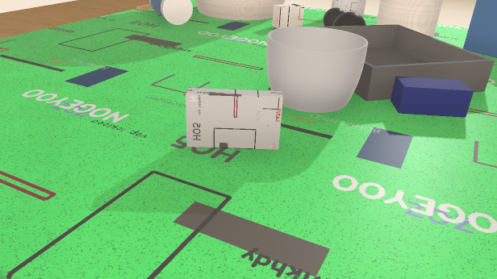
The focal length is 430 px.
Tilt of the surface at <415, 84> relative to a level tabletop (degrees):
1 deg
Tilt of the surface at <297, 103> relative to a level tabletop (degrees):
71 deg
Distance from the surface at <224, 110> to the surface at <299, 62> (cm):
10.5cm
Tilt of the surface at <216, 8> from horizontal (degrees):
68 deg
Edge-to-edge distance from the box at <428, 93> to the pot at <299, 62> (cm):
4.0cm
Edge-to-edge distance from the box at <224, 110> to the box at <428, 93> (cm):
15.1cm
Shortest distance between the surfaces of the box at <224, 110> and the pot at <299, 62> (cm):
6.8cm
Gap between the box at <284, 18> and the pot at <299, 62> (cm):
28.1cm
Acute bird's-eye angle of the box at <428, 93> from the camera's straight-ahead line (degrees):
88 deg
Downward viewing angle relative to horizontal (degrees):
27 deg
